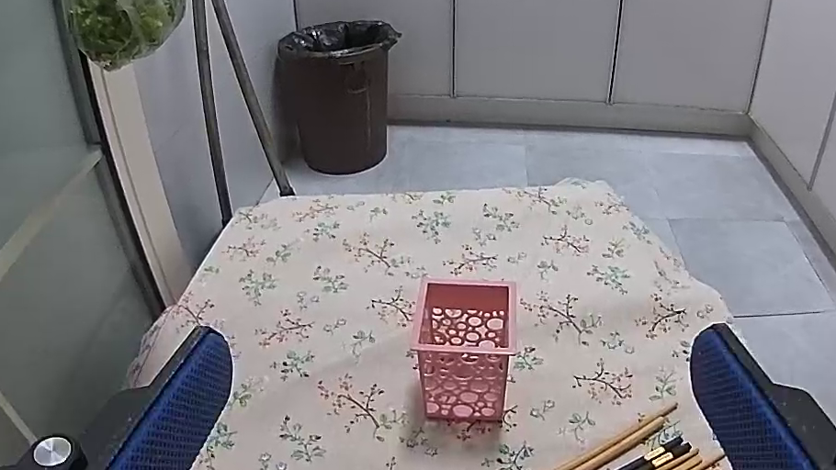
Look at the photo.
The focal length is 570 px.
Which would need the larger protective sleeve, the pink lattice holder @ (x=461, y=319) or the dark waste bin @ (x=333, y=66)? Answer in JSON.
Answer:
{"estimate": "the dark waste bin"}
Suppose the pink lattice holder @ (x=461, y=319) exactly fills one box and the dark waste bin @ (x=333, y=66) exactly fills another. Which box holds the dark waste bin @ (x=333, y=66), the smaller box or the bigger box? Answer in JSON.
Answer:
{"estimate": "the bigger box"}
